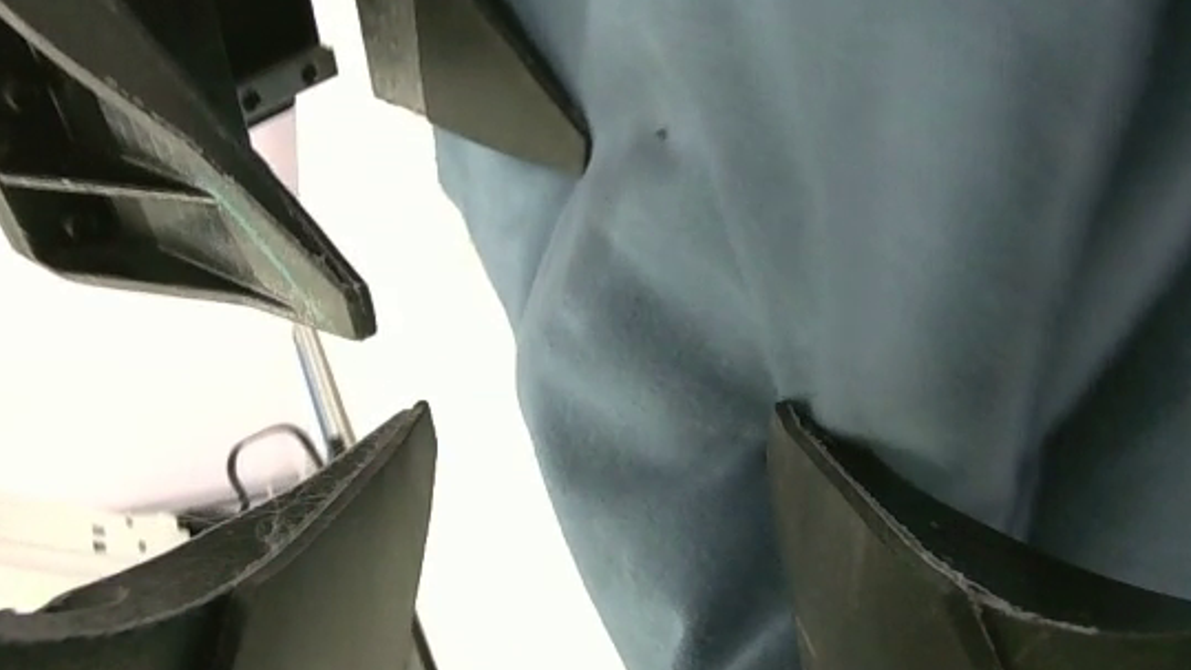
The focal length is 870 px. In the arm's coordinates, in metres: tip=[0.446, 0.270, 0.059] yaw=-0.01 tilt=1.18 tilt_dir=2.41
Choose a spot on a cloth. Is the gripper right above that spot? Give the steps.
Cloth: pixel (935, 63)
Going straight down, the gripper lands at: (669, 416)
Offset right in the picture: about 0.053 m
Offset up in the picture: about 0.059 m
Picture right, in the arm's axes = (cos(yaw), sin(yaw)) = (cos(-0.01), sin(-0.01)) = (1.000, -0.010)
Picture up, in the arm's axes = (-sin(yaw), cos(yaw)) = (0.010, 1.000)
Move = offset right * picture right + offset up * picture up = 0.053 * (1.000, -0.010) + 0.059 * (0.010, 1.000) = (0.054, 0.058) m
Target = tip + move = (0.446, 0.270) + (0.054, 0.058) = (0.500, 0.328) m
Distance to move = sqrt(0.054^2 + 0.058^2) = 0.079 m
Lined up (within 0.02 m)? 0.079 >= 0.02, so no
